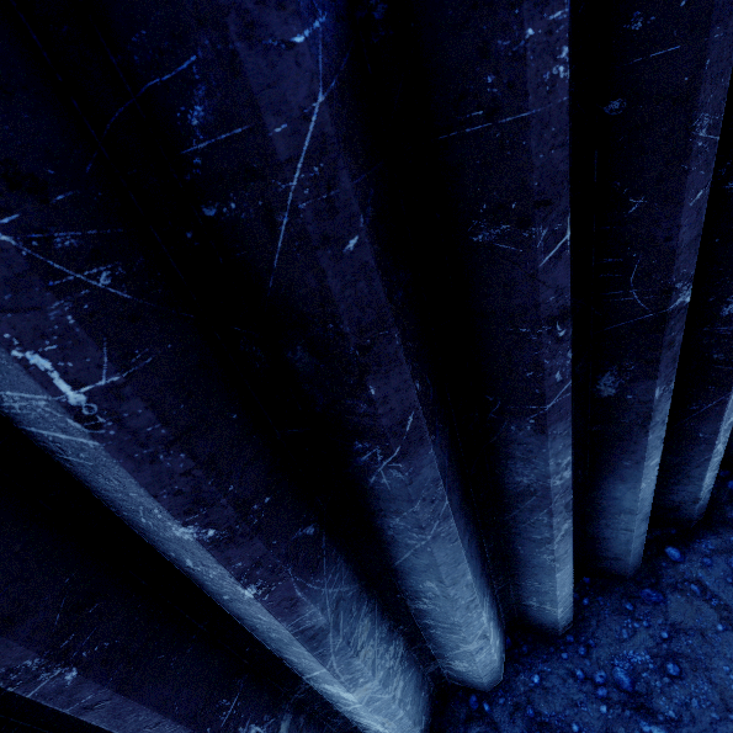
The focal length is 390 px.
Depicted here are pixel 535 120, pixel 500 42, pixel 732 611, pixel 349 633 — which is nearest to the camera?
pixel 500 42

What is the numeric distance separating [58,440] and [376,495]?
798 mm

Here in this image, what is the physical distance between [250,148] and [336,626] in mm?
1366

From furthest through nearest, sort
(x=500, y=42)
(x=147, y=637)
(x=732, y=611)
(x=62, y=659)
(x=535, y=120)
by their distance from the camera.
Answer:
(x=732, y=611), (x=147, y=637), (x=62, y=659), (x=535, y=120), (x=500, y=42)

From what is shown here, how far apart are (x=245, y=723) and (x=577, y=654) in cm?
174

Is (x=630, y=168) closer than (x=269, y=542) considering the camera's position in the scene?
No

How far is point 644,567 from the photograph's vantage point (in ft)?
7.47

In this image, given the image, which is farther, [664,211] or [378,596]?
[378,596]

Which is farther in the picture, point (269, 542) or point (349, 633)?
point (349, 633)

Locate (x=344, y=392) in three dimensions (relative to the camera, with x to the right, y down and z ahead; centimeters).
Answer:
(-5, 6, 94)

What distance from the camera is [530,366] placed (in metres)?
1.14

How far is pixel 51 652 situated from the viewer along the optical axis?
2.84 ft

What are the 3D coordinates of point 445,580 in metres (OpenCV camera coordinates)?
(0.29, 0.78, 1.42)

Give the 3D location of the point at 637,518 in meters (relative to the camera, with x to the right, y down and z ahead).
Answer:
(1.32, 0.74, 1.91)

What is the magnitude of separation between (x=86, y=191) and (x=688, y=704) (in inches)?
116

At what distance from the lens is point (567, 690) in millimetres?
2001

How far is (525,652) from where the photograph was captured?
218 cm

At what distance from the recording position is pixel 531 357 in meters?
1.12

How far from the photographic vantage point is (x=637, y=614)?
213 centimetres

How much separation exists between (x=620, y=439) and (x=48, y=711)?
84.4 inches

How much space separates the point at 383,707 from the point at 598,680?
1.17 meters

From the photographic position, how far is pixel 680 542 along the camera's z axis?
2.28m

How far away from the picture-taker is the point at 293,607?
1130mm
